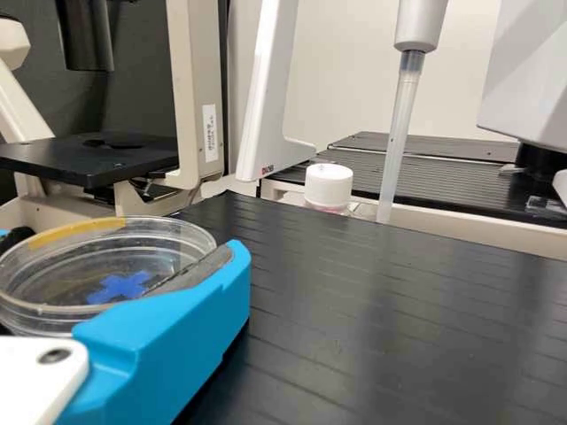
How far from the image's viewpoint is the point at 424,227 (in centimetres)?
35.9

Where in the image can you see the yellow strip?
(78, 228)

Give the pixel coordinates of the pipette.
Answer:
(404, 124)

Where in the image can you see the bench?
(381,302)

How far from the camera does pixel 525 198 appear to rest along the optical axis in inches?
15.16

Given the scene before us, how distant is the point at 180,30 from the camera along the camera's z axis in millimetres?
342

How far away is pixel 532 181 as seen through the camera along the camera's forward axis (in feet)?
1.491
